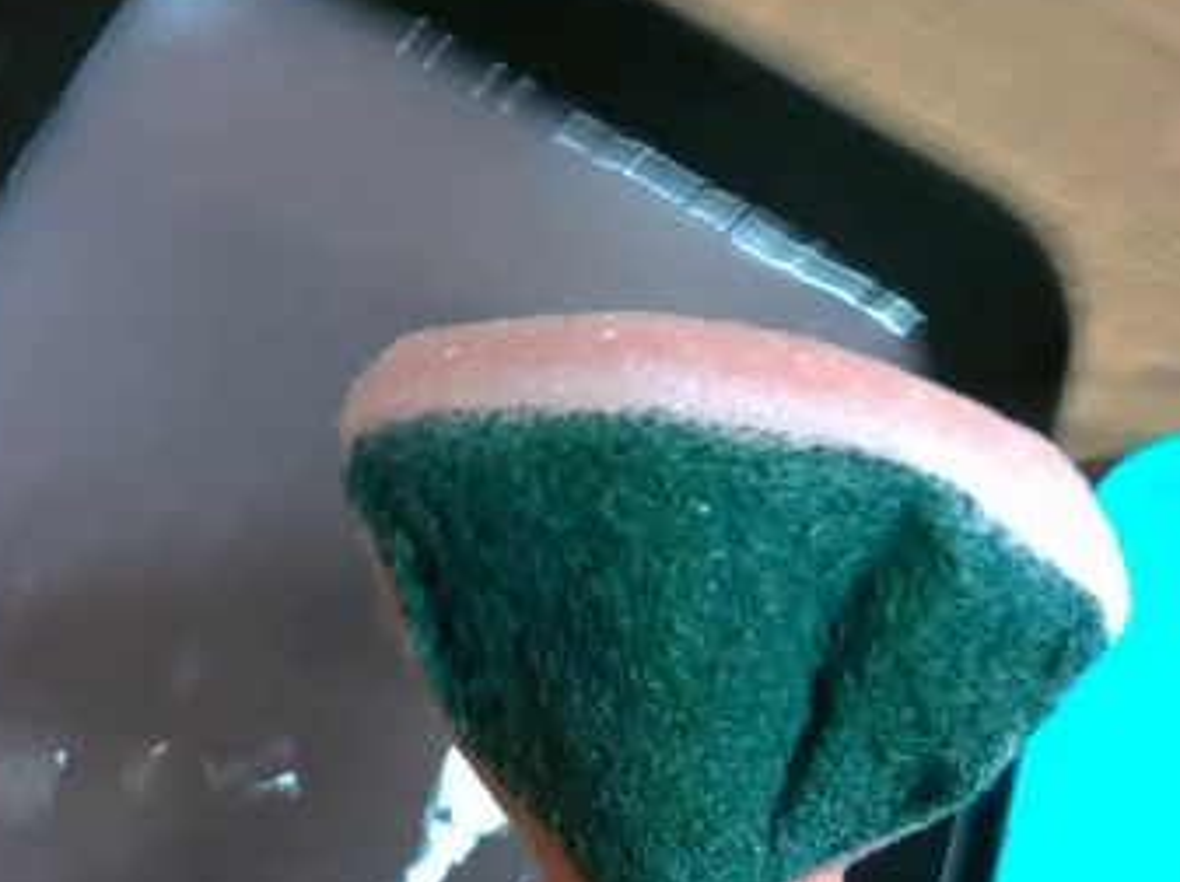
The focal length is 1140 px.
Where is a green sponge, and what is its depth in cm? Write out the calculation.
Position in the image: (758, 649)
Opposite edges: (483, 765), (933, 476)
Apparent span = sqrt((933 - 483)**2 + (765 - 476)**2) = 535 px
Physical span ~ 3.5 cm
Distance = focal length * physical span / apparent span = 1140 * 3.5 / 535 = 7.5 cm
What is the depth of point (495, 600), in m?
0.071
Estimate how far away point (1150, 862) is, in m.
0.244
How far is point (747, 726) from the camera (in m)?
0.073
